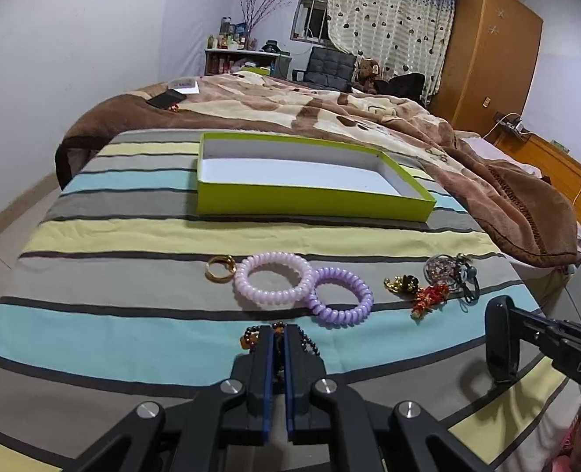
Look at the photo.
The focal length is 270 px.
The open lime-green box at (306, 201) is how far from the camera? Give it in inches.
Answer:
The picture puts the open lime-green box at (306, 201) at a depth of 10.0 inches.
The black phone at (166, 98) is how far from the camera? Give it in inches.
Answer:
The picture puts the black phone at (166, 98) at a depth of 29.7 inches.
The surface at (356, 76) is how far from the camera? Give it in inches.
Answer:
The picture puts the surface at (356, 76) at a depth of 86.9 inches.
